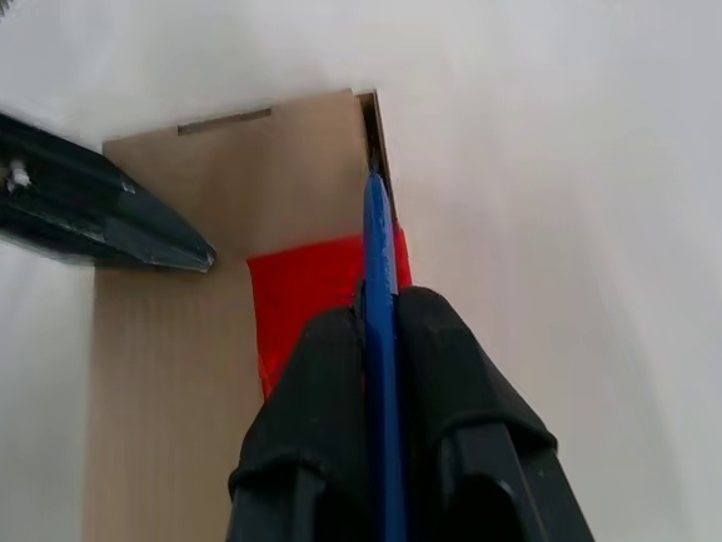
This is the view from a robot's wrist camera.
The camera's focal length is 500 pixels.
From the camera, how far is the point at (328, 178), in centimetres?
15.4 cm
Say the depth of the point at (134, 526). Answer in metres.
0.131 m
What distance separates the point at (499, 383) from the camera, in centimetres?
6.5 cm
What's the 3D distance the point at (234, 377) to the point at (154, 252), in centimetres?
4.2 cm
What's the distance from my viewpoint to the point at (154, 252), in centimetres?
13.9 cm
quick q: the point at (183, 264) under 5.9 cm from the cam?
no
